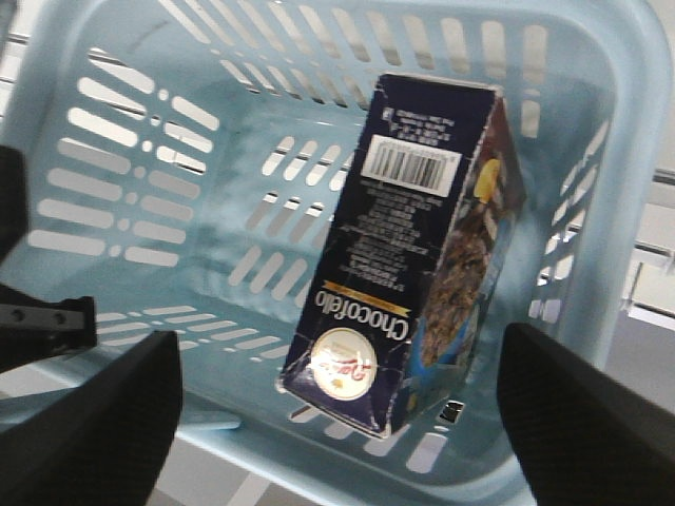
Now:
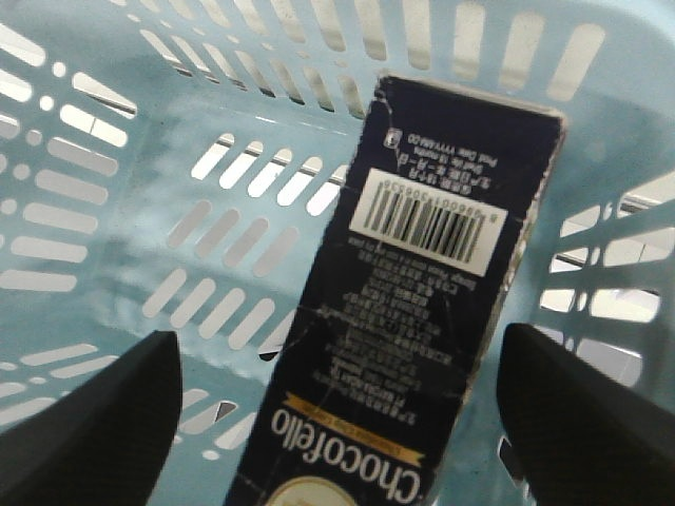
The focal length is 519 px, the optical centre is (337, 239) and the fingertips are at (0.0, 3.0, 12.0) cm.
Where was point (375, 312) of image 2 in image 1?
[378, 225]
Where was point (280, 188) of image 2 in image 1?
[331, 176]
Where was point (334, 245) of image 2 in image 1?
[351, 186]
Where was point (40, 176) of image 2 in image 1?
[152, 176]
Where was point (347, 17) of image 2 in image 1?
[366, 33]
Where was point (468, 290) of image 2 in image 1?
[437, 207]
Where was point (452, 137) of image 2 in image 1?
[425, 109]
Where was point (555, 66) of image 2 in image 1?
[522, 57]
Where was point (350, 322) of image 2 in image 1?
[362, 232]
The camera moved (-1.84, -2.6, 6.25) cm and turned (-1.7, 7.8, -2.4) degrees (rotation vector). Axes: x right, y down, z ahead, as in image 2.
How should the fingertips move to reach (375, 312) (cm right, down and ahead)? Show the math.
Same point in image 1: (378, 225)
Lens distortion: small
Without the rotation = (378, 225) rotated by (1.7, -7.8, 2.4) degrees = (308, 210)
Parallax in y = 210 - 312 = -102 px
Pixels from centre = 210 - 239 = -29 px
Depth = (focal length * move down - pixels from centre * move ahead) / parallax = (519 * (-2.6) - (-29) * 6.25) / (-102) = (-1349.4 - (-181.25)) / (-102) = -1168.15 / (-102) = 11.5 cm
Right of the camera = (x - centre x) * depth / focal length = (375 - 337) * 11.5 / 519 = 0.8 cm
Down from the camera = (y - centre y) * depth / focal length = (312 - 239) * 11.5 / 519 = 1.6 cm
Offset = (right, down, depth) - fingertips = (0.8, 1.6, 11.5) - (0.0, 3.0, 12.0) = (0.8, -1.4, -0.5) cm
Between the fingers? maybe
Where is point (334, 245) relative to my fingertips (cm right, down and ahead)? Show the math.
Same point in image 1: (351, 186)
Lens distortion: small
Without the rotation = (351, 186) rotated by (1.7, -7.8, 2.4) degrees = (283, 169)
Parallax in y = 169 - 245 = -76 px
Pixels from centre = 169 - 239 = -70 px
Depth = (focal length * move down - pixels from centre * move ahead) / parallax = (519 * (-2.6) - (-70) * 6.25) / (-76) = (-1349.4 - (-437.5)) / (-76) = -911.9 / (-76) = 12.0 cm
Right of the camera = (x - centre x) * depth / focal length = (334 - 337) * 12.0 / 519 = -0.1 cm
Down from the camera = (y - centre y) * depth / focal length = (245 - 239) * 12.0 / 519 = 0.1 cm
Offset = (right, down, depth) - fingertips = (-0.1, 0.1, 12.0) - (0.0, 3.0, 12.0) = (-0.1, -2.9, 0.0) cm
Between the fingers? no
